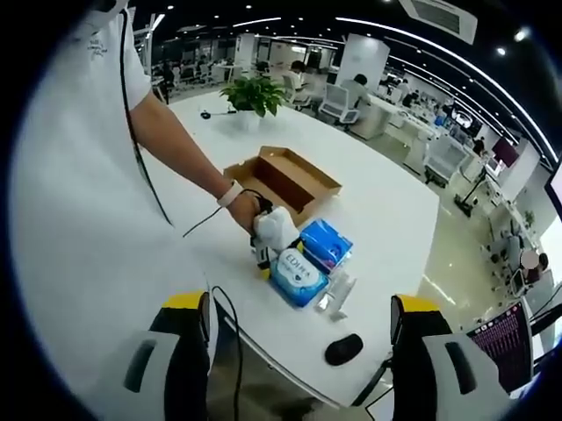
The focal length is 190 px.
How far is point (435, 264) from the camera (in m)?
1.583
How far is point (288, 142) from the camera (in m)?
0.956
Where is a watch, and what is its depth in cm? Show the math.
Location: (237, 189)
Edges: (219, 205), (239, 185)
Size in the image = sqrt((239 - 219)**2 + (205 - 185)**2) = 28 px
Actual size ~ 5.7 cm
Depth = focal length * actual size / size in the image = 190 * 5.7 / 28 = 38.7 cm
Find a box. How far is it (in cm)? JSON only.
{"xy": [277, 173], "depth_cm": 62.9}
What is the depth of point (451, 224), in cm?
210.2
